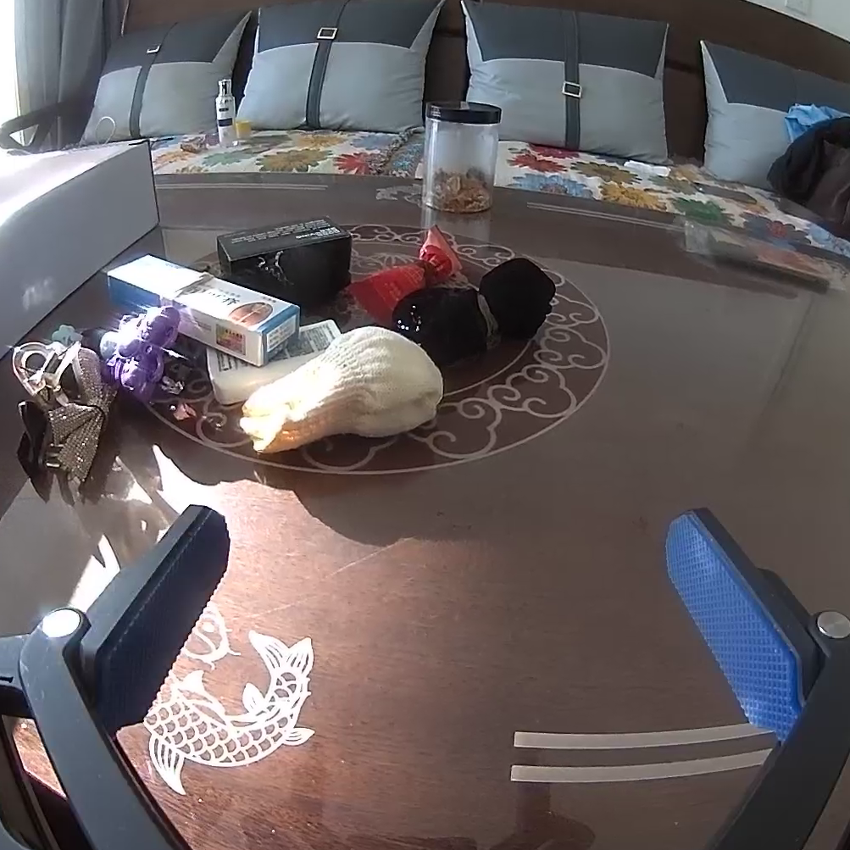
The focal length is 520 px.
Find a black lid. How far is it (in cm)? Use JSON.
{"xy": [447, 112], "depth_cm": 51.7}
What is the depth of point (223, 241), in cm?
39.4
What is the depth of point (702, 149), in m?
1.317
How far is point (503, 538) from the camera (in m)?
0.221
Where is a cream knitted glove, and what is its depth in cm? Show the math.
Pixel: (372, 384)
Edges: (247, 400), (439, 372)
Apparent size = √((439 − 247)² + (400 − 372)²) = 194 px
Real size ≈ 10.0 cm
Distance = focal length × real size ÷ apparent size = 520 × 10.0 ÷ 194 = 26.8 cm
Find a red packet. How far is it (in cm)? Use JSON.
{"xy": [386, 288], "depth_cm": 35.8}
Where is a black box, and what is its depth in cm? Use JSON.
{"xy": [297, 262], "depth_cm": 35.7}
